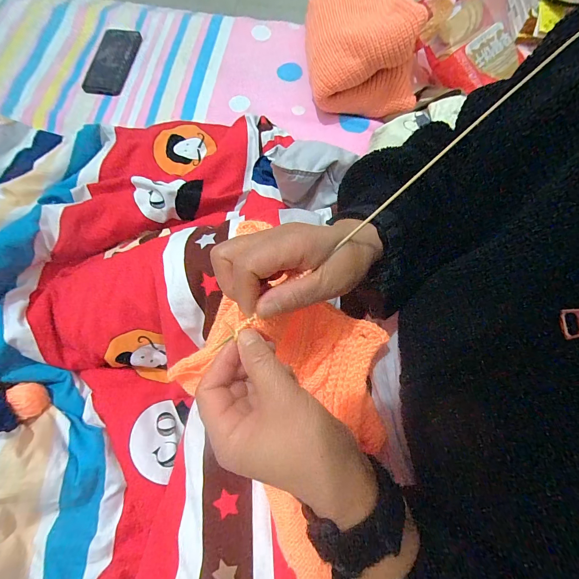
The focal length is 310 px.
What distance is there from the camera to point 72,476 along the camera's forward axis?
1.329ft

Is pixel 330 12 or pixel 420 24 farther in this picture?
pixel 330 12

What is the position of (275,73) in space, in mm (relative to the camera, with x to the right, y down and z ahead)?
(-28, -446, 639)

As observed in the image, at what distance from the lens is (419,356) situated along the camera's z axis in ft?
0.98

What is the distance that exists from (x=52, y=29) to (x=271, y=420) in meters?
0.90

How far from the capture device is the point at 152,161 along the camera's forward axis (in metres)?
0.54

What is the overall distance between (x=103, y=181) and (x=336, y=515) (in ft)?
1.88

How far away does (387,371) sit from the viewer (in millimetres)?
296

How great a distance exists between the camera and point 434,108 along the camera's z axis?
0.50 m

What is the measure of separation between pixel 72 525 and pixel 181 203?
0.47m

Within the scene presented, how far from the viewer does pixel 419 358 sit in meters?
0.30

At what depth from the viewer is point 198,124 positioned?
56.8 centimetres

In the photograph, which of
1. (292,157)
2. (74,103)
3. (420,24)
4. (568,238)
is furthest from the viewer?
(74,103)

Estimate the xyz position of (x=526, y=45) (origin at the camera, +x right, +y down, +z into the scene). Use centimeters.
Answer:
(55.2, -56.9, 72.1)

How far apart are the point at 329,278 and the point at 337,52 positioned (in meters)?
0.49

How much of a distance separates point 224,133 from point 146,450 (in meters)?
0.53

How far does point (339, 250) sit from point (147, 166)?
1.548 feet

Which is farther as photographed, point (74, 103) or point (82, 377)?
point (74, 103)

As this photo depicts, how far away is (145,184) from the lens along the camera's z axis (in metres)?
0.49

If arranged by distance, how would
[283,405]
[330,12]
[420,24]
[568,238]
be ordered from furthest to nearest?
[330,12] > [420,24] > [568,238] > [283,405]

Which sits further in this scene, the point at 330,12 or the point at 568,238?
the point at 330,12

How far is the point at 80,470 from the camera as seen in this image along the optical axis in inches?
15.97

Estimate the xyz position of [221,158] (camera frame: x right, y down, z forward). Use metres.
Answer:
(-0.117, -0.225, 0.531)
